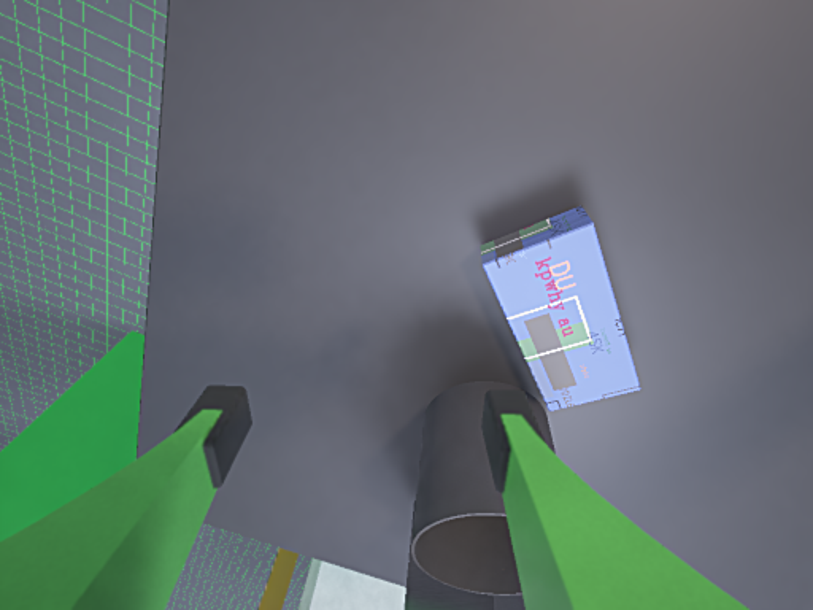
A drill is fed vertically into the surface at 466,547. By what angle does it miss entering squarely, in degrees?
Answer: 90
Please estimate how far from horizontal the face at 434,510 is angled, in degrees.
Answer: 90
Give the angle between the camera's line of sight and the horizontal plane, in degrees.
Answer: 55
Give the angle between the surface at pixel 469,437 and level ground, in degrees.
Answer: 90
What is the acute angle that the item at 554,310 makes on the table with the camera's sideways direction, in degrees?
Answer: 63
